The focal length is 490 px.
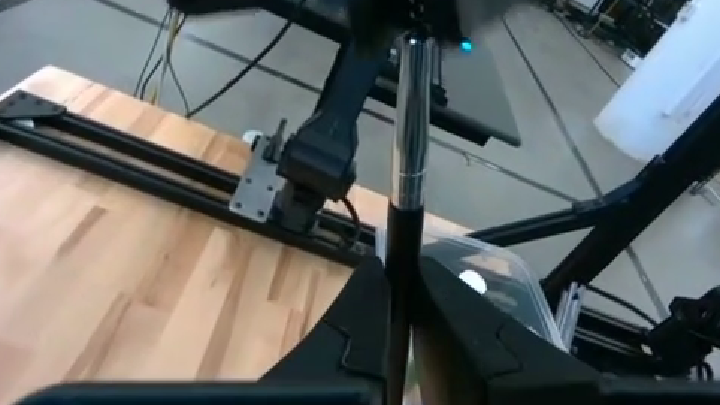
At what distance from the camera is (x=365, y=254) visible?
63.9 centimetres

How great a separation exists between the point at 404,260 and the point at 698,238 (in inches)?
161.48

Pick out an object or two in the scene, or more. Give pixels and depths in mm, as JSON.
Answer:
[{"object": "metal ferrule", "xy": [413, 163], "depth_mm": 91}]

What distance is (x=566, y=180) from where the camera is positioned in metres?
3.282

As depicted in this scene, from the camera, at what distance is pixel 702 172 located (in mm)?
506

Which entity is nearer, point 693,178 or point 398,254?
point 398,254

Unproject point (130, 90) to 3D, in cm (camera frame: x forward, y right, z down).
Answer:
(210.8, -101.4, -49.6)

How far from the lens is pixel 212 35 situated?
2.758 m

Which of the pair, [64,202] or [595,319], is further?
[595,319]

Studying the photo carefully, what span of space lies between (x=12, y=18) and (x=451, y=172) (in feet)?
7.439

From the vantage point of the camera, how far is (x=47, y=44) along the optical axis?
6.934 ft

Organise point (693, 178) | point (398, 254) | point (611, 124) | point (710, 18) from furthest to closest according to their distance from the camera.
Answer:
point (611, 124) > point (710, 18) > point (693, 178) > point (398, 254)

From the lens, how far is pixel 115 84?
2.105m

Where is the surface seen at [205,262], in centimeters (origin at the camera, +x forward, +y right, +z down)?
(54.8, -17.6, 6.8)

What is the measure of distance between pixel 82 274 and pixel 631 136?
4385mm

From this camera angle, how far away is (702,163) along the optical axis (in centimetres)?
50.2

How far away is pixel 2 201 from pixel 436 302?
56.8 cm

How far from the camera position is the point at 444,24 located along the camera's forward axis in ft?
0.261
